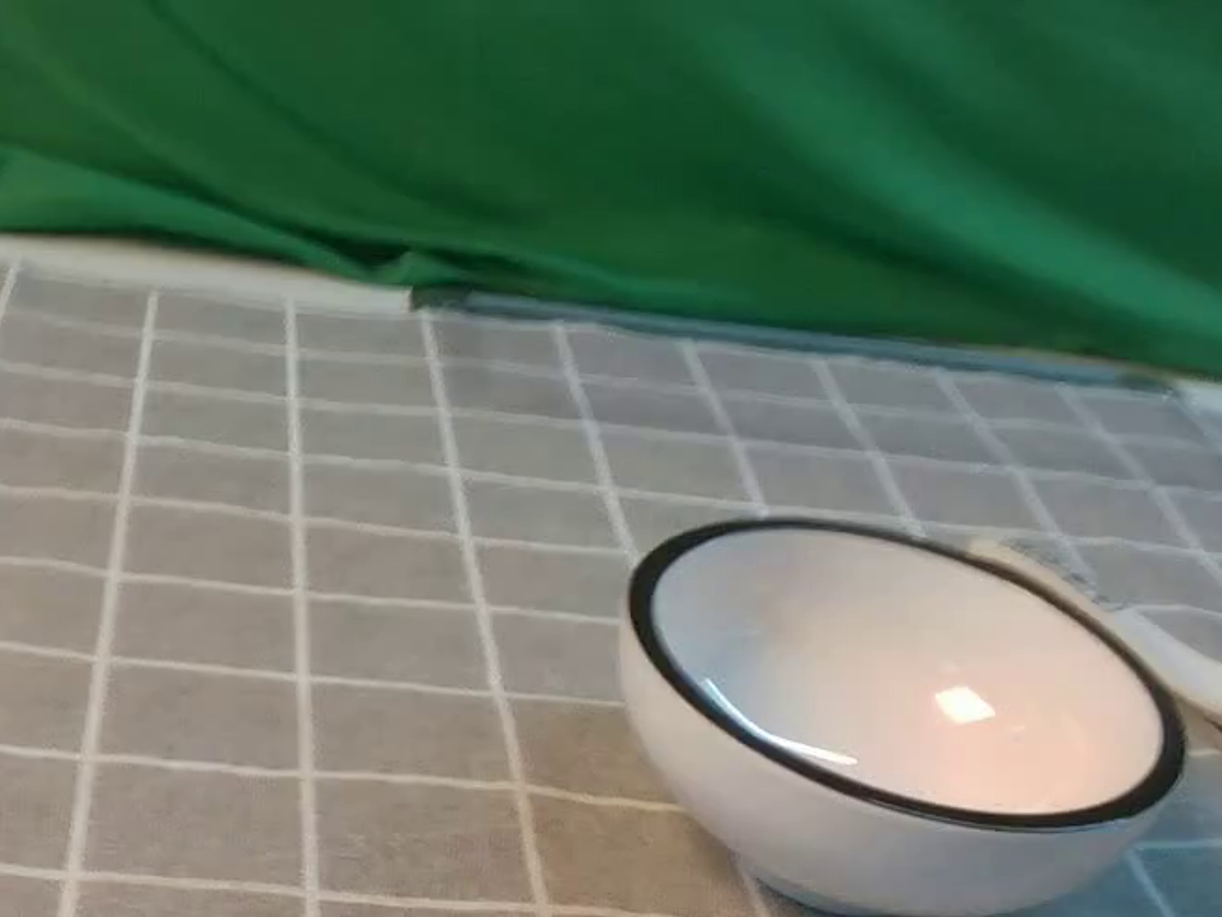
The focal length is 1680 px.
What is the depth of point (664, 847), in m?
0.37
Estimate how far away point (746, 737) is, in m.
0.32
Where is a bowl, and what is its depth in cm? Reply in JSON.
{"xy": [903, 728], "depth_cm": 38.4}
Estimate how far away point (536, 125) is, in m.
0.60
